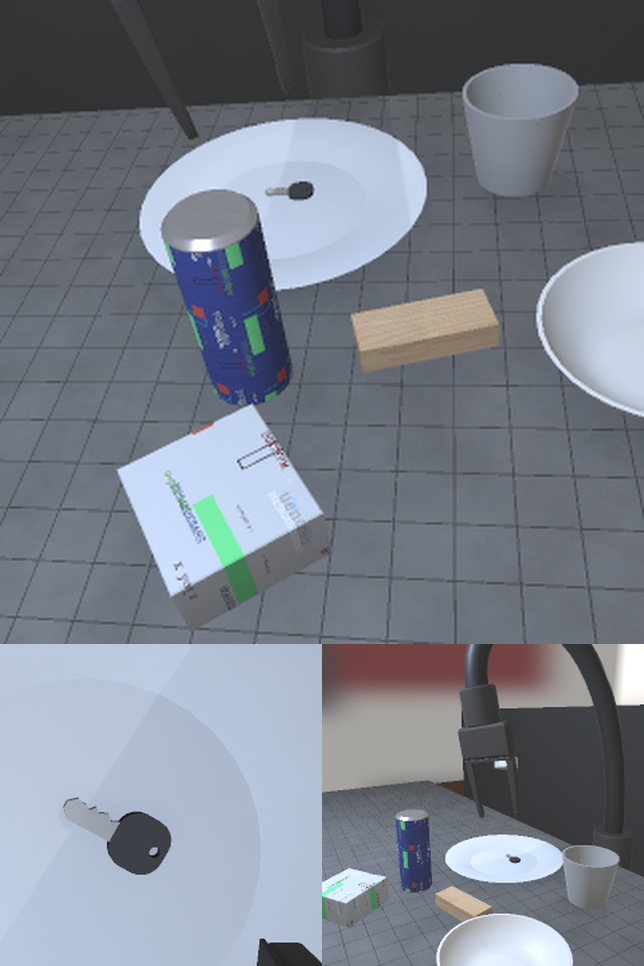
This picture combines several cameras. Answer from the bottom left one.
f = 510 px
- Give the depth of the key at (124, 836) relative to the camera.
A) 17.8 centimetres B) 8.2 centimetres
- A)
- Distance, the key at (124, 836) to the spot at pixel (111, 898)?
A) 2.5 centimetres B) 1.2 centimetres
- A)
- What's the camera depth reading for the spot at pixel (318, 647)?
A) 12.2 centimetres B) 8.3 centimetres C) 26.0 centimetres D) 17.8 centimetres
- D)
- dist the spot at pixel (263, 906) to the spot at pixel (318, 647)?
A) 9.4 centimetres B) 6.4 centimetres C) 13.7 centimetres D) 20.0 centimetres
- A)
- what's the real distance the spot at pixel (109, 915) to the spot at pixel (25, 662)
A) 9.3 centimetres B) 27.6 centimetres C) 16.0 centimetres D) 5.4 centimetres
- A)
